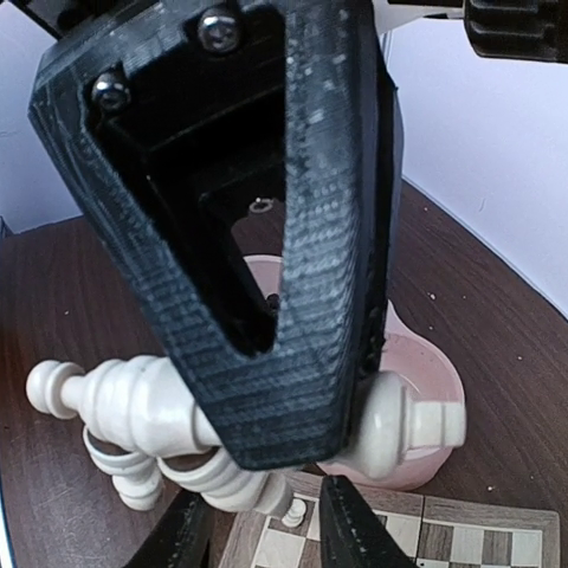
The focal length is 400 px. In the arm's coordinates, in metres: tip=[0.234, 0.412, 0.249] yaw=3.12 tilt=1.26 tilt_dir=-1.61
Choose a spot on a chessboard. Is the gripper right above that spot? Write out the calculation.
Chessboard: at (440, 533)
Going straight down, the gripper lands at: (267, 495)
Error right in the picture: about 0.147 m
Error up in the picture: about 0.024 m, after correcting for the viewing angle (in raw pixels, the point is below the landing spot)
Picture right, in the arm's axes = (cos(yaw), sin(yaw)) = (cos(3.12), sin(3.12)) = (-1.000, 0.022)
Picture up, in the arm's axes = (-sin(yaw), cos(yaw)) = (-0.022, -1.000)
Move = error right * picture right + error up * picture up = 0.147 * (-1.000, 0.022) + 0.024 * (-0.022, -1.000) = (-0.148, -0.021) m
Target = tip + move = (0.234, 0.412) + (-0.148, -0.021) = (0.086, 0.391) m
Length of the move = sqrt((-0.148)^2 + (-0.021)^2) = 0.149 m
Lined up (within 0.02 m)? 0.149 >= 0.02, so no
